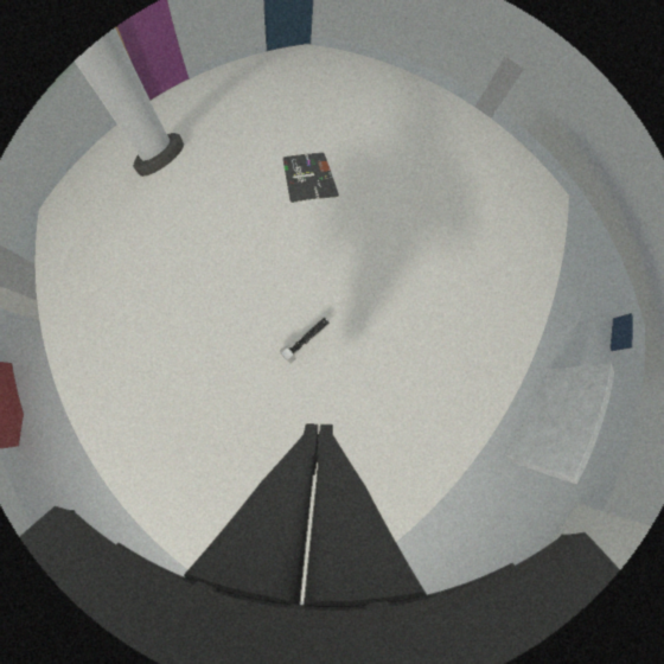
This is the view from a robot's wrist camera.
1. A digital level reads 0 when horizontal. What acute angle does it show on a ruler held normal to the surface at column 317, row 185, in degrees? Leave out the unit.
90
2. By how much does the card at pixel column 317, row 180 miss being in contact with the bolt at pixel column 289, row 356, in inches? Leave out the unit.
5.2
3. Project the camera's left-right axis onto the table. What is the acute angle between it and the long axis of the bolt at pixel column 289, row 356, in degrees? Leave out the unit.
42
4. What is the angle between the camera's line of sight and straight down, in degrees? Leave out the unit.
11
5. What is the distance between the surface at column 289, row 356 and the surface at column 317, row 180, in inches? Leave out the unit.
7.8
